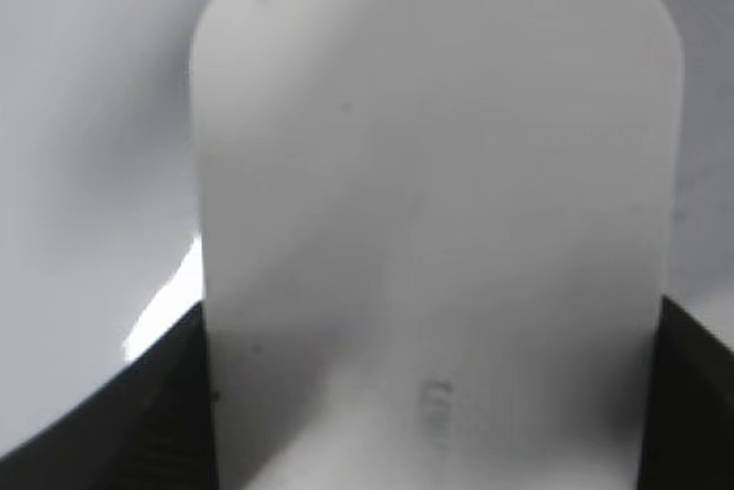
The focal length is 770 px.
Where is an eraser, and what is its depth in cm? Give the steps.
Pixel: (433, 197)
Endpoints: (205, 268), (665, 268)
Size in pixels = 665 - 205 = 460 px
Actual size: about 6.2 cm
Depth = focal length * actual size / size in pixels = 770 * 6.2 / 460 = 10.4 cm
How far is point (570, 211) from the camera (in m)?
0.103
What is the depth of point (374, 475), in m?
0.111
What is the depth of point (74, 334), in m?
0.156
